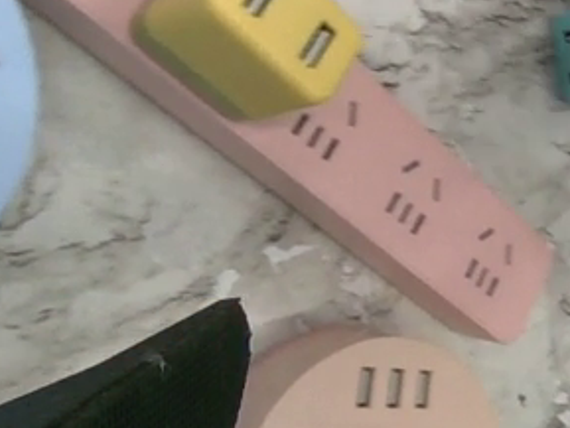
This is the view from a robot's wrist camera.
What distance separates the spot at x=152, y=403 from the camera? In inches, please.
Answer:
I'd estimate 4.5 in.
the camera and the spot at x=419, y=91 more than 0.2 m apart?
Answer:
yes
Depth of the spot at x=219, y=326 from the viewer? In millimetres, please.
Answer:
Around 139 mm.
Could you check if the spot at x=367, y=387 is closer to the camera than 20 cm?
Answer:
no
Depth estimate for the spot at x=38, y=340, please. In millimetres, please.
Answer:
It's about 256 mm away.
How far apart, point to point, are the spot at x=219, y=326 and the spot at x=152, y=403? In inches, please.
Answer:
It's about 1.0 in.
